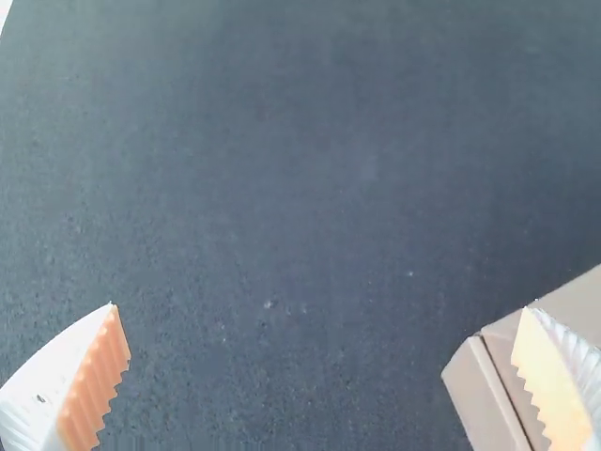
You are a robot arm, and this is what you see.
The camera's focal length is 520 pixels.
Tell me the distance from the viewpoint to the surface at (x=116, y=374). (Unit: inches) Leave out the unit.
4.7
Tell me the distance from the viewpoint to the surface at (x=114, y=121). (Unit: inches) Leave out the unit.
16.2
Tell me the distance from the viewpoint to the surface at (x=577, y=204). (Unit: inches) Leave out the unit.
13.8
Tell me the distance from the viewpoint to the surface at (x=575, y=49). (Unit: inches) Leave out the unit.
16.8
